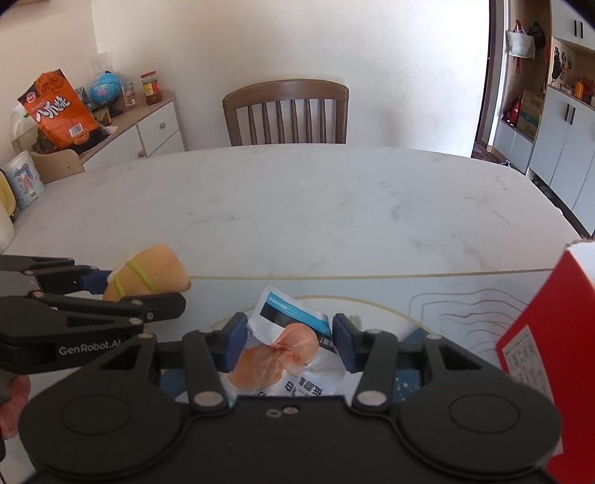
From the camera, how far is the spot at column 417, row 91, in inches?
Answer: 34.2
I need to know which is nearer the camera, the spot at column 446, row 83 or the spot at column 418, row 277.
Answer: spot at column 418, row 277
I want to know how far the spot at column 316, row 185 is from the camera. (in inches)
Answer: 14.0
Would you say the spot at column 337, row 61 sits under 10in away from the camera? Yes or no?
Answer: no
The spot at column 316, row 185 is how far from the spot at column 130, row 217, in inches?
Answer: 10.3
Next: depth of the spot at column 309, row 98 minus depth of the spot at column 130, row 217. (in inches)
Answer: 21.8
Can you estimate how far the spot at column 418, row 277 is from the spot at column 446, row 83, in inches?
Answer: 40.9
